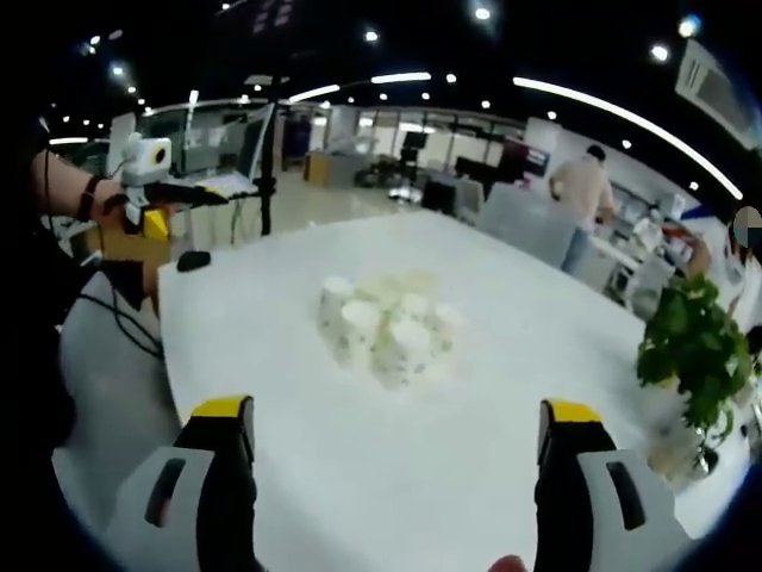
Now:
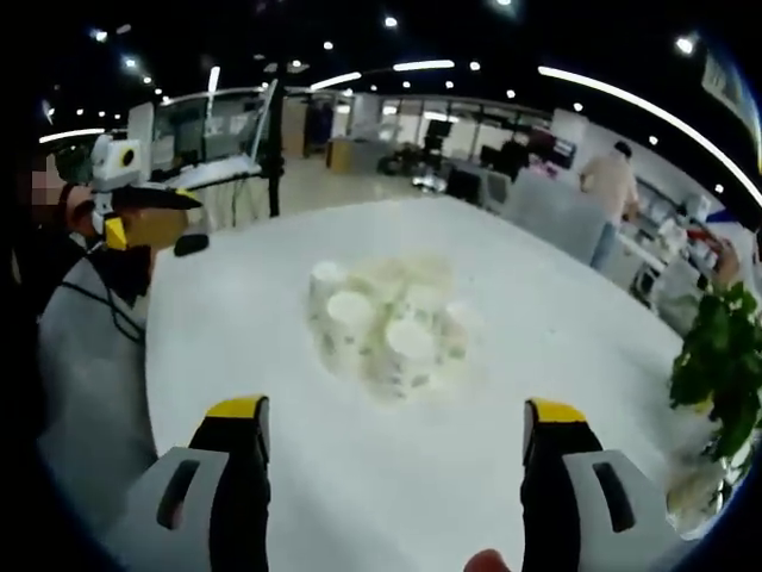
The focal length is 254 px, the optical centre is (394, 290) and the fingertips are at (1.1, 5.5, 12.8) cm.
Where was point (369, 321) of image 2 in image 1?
[377, 323]
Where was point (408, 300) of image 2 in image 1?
[404, 307]
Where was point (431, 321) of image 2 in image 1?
[423, 322]
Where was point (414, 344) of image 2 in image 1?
[417, 337]
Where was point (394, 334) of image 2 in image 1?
[400, 331]
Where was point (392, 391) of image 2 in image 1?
[398, 378]
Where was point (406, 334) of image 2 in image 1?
[408, 332]
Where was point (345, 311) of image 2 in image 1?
[358, 316]
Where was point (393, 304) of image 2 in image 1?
[391, 310]
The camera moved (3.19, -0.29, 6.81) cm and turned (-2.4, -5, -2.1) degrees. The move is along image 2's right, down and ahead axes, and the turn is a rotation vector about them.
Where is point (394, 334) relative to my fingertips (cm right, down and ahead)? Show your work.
In image 1: (400, 331)
Lens distortion: small
Corrected for the turn = (400, 331) rotated by (2.4, 5, 2.1) degrees = (421, 321)
Parallax in x = 421 - 394 = 27 px
Pixels from centre = 421 - 394 = 27 px
Depth = (focal length · move right - pixels from centre · move ahead) / parallax = (254 · 3.19 - 27 · 6.81) / 27 = (810.26 - 183.87) / 27 = 626.39 / 27 = 23.2 cm
Right of the camera = (x - centre x) · depth / focal length = (394 - 394) · 23.2 / 254 = 0.0 cm
Down from the camera = (y - centre y) · depth / focal length = (334 - 290) · 23.2 / 254 = 4.0 cm
Offset = (right, down, depth) - fingertips = (0.0, 4.0, 23.2) - (1.1, 5.5, 12.8) = (-1.1, -1.5, 10.4) cm
Between the fingers? no
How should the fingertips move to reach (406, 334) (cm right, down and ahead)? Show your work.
In image 1: (408, 332)
Lens distortion: small
Corrected for the turn = (408, 332) rotated by (2.4, 5, 2.1) degrees = (429, 322)
Parallax in x = 429 - 406 = 23 px
Pixels from centre = 429 - 394 = 35 px
Depth = (focal length · move right - pixels from centre · move ahead) / parallax = (254 · 3.19 - 35 · 6.81) / 23 = (810.26 - 238.35) / 23 = 571.91 / 23 = 24.9 cm
Right of the camera = (x - centre x) · depth / focal length = (406 - 394) · 24.9 / 254 = 1.2 cm
Down from the camera = (y - centre y) · depth / focal length = (334 - 290) · 24.9 / 254 = 4.3 cm
Offset = (right, down, depth) - fingertips = (1.2, 4.3, 24.9) - (1.1, 5.5, 12.8) = (0.1, -1.2, 12.1) cm
Between the fingers? no
